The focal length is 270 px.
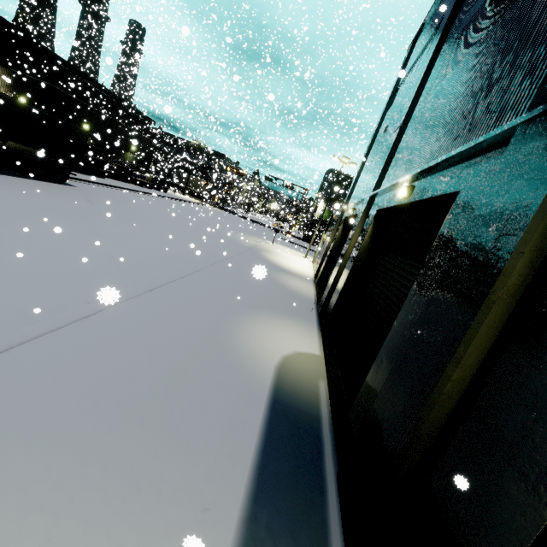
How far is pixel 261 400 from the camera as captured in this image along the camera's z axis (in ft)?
15.7

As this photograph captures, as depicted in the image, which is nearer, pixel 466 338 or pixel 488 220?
pixel 466 338

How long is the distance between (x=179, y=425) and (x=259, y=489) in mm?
1303

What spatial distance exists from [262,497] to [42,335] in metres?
4.07

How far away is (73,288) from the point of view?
6562 millimetres

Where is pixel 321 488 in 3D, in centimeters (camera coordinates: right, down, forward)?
(63, 282, 359)

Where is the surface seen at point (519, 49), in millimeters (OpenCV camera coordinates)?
(3562, -3252, 3965)

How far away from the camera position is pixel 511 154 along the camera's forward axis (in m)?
2.84

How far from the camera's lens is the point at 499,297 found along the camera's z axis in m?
2.33

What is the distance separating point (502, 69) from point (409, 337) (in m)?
4.41

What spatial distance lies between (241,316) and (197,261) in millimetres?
5794

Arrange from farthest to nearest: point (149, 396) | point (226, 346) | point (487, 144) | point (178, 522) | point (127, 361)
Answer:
1. point (226, 346)
2. point (127, 361)
3. point (149, 396)
4. point (487, 144)
5. point (178, 522)

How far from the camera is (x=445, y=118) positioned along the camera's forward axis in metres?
5.88

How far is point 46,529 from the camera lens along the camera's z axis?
228 centimetres

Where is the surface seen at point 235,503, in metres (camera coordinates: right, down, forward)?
(-0.42, 2.55, 3.02)

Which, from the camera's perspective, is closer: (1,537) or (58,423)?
(1,537)

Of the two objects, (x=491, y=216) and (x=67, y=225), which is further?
(x=67, y=225)

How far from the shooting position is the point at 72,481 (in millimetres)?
2662

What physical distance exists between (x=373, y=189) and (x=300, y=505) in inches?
366

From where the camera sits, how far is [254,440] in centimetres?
392

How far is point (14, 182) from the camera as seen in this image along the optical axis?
14430 millimetres

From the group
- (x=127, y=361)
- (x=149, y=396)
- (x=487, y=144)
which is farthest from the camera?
(x=127, y=361)

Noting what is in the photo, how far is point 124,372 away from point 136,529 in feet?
7.21
